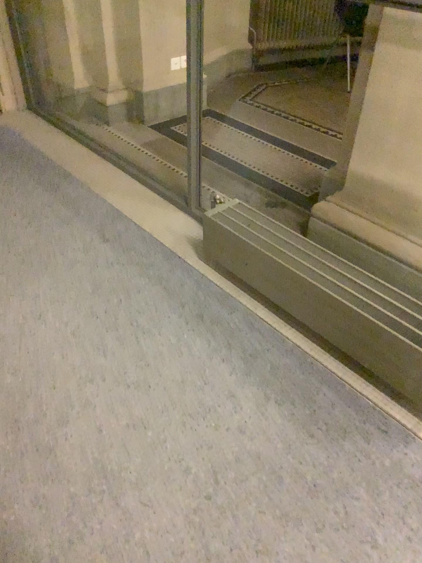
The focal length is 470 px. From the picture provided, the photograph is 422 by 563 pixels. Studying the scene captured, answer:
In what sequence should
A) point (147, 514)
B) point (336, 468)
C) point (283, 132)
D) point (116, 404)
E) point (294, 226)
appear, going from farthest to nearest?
point (283, 132), point (294, 226), point (116, 404), point (336, 468), point (147, 514)

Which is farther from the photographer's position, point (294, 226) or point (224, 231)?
point (294, 226)

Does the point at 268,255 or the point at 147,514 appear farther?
the point at 268,255

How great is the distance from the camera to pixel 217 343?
1.80 meters

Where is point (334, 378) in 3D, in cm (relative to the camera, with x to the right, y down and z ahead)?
(44, 37, 167)

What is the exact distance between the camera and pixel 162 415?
1544 mm

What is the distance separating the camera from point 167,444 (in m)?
1.46

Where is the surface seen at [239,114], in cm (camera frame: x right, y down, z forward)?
(24, -134, 387)

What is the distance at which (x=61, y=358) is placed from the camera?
1.72 meters

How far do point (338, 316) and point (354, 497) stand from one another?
56 centimetres

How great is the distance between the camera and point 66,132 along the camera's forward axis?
3.46m

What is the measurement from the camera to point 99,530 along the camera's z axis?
49.4 inches

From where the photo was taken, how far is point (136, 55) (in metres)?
3.34

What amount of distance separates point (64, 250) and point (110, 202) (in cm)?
50

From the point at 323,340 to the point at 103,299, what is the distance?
0.92 m

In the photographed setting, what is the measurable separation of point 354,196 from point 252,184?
0.74 metres

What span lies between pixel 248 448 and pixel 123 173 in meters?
1.99

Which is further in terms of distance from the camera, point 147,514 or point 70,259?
point 70,259

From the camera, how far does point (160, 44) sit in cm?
331

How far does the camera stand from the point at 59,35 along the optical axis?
3.38m

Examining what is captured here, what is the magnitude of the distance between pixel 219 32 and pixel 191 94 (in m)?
2.43

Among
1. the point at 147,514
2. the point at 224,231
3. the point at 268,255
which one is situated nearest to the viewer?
the point at 147,514

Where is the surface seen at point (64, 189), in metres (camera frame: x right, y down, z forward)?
(-0.86, -0.51, 2.74)
